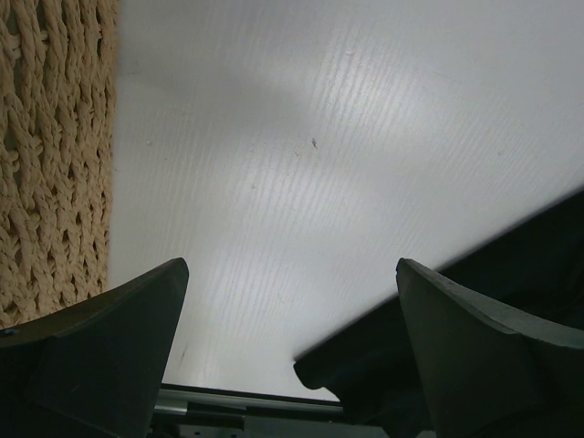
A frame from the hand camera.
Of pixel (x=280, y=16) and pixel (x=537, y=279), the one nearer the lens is pixel (x=280, y=16).
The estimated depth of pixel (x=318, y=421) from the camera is 41.5 centimetres.
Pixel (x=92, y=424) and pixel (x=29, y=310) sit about 9.1 centimetres from each other.
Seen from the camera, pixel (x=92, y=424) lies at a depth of 8.2 centimetres.
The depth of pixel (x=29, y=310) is 14.7 centimetres.
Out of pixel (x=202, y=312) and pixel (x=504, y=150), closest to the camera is pixel (x=504, y=150).
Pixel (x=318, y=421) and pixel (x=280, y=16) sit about 40.9 centimetres from each other.
